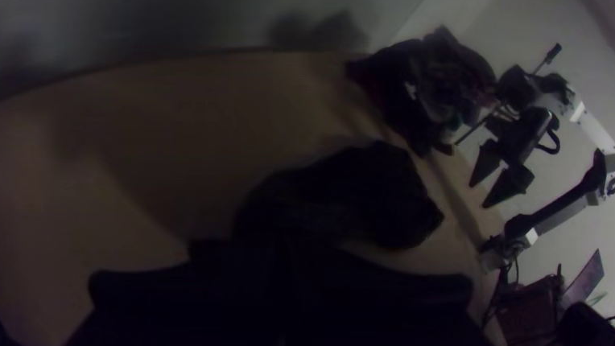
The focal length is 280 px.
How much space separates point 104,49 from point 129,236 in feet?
1.32

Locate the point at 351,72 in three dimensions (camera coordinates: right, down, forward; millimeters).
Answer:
(115, -253, 665)

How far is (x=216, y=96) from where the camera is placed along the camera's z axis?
42.1 cm

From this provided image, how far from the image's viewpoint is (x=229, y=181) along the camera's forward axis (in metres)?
0.35

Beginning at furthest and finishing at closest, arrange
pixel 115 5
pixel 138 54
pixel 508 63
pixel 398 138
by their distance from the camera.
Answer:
1. pixel 508 63
2. pixel 398 138
3. pixel 138 54
4. pixel 115 5

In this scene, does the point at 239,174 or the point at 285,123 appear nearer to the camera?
the point at 239,174

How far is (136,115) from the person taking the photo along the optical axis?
0.33 meters

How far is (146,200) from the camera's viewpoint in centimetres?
28.1

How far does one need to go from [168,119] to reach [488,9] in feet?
6.99

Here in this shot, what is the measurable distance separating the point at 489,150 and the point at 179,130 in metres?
0.54

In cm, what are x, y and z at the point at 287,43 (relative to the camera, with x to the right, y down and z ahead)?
(-5.2, -38.3, 75.6)

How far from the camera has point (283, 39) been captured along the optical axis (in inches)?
28.64

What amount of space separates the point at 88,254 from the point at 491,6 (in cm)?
231.8

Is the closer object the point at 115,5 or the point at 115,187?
the point at 115,187

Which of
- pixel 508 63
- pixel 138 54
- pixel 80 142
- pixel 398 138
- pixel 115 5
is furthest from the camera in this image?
pixel 508 63

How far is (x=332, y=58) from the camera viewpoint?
2.265ft

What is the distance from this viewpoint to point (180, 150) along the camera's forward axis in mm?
339

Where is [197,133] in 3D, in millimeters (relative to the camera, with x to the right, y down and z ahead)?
(-153, -54, 366)

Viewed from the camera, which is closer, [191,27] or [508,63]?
[191,27]

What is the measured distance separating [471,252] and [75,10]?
0.94 meters

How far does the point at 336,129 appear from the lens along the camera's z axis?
0.52m

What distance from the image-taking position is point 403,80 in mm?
589

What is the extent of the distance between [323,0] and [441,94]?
41.2 centimetres
